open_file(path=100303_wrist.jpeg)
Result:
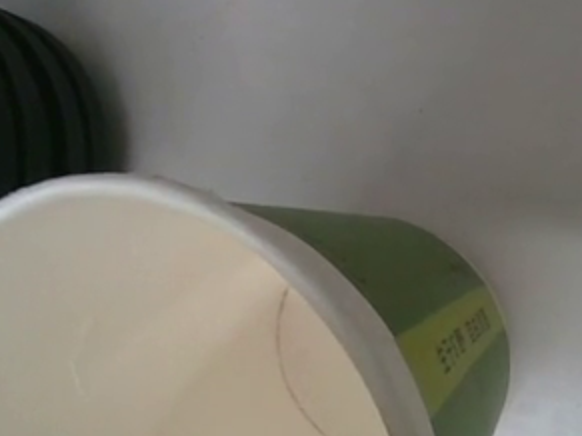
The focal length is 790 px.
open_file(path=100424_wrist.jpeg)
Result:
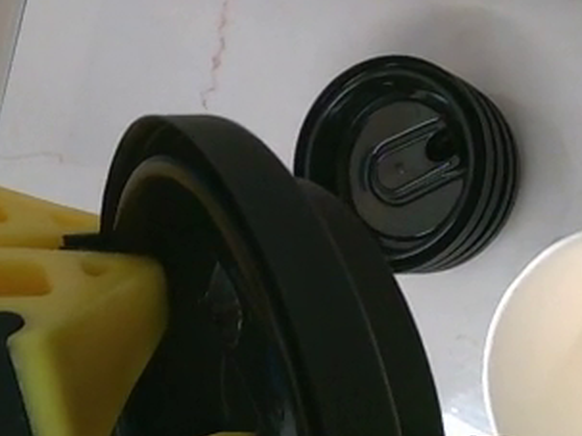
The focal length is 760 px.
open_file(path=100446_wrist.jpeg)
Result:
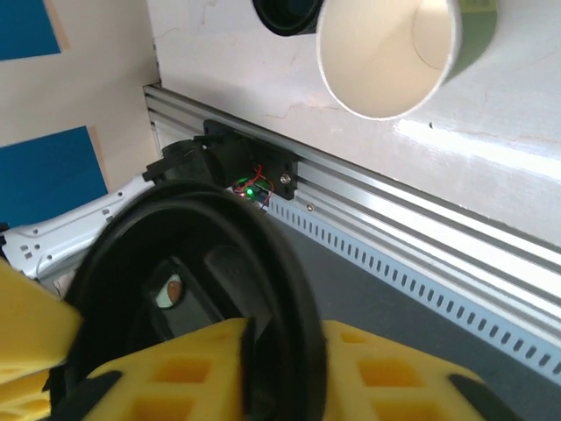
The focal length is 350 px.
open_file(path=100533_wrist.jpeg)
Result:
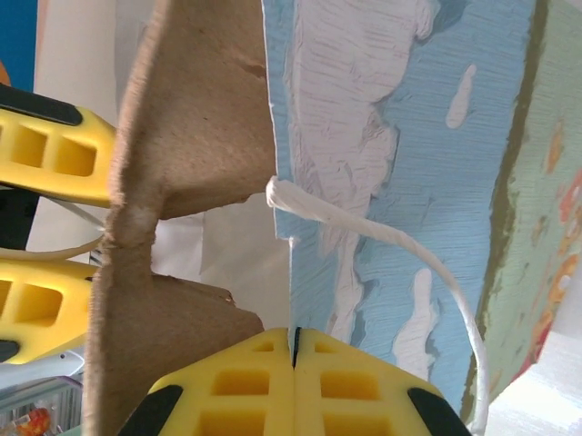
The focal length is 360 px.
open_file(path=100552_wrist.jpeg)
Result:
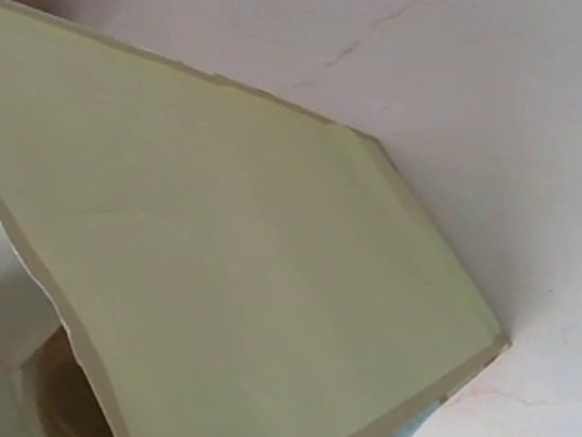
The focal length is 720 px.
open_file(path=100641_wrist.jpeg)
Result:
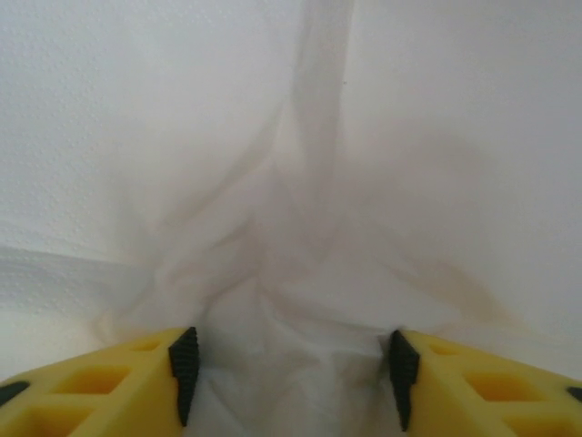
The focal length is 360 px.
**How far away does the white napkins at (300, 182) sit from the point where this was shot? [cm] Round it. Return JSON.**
{"estimate_cm": 9}

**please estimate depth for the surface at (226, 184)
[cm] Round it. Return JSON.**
{"estimate_cm": 9}

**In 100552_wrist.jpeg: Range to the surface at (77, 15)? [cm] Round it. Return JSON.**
{"estimate_cm": 42}

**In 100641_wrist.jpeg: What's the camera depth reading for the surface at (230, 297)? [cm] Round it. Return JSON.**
{"estimate_cm": 8}

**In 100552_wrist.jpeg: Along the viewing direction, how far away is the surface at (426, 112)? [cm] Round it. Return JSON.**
{"estimate_cm": 33}

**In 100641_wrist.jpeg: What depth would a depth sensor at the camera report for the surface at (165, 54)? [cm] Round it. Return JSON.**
{"estimate_cm": 9}

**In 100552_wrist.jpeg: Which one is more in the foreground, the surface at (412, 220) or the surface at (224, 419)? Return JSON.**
{"estimate": "surface at (224, 419)"}

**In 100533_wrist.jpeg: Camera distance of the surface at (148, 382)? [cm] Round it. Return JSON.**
{"estimate_cm": 8}

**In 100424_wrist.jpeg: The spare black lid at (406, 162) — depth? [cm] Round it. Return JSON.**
{"estimate_cm": 32}

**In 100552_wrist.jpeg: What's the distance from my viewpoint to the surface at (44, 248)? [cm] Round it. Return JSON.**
{"estimate_cm": 10}

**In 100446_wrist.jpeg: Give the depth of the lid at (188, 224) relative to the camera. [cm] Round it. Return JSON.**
{"estimate_cm": 11}

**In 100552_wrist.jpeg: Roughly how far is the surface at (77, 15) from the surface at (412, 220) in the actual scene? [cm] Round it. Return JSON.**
{"estimate_cm": 25}

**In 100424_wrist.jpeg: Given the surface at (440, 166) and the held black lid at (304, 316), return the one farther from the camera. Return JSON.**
{"estimate": "surface at (440, 166)"}

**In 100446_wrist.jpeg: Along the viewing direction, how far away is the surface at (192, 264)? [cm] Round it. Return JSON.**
{"estimate_cm": 12}

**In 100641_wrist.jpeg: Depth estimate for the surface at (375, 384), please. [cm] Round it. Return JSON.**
{"estimate_cm": 9}

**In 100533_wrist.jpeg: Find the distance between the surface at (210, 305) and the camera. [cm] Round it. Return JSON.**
{"estimate_cm": 9}

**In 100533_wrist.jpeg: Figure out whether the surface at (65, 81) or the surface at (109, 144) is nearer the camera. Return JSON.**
{"estimate": "surface at (109, 144)"}

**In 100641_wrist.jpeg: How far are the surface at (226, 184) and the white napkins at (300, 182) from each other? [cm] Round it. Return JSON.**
{"estimate_cm": 2}

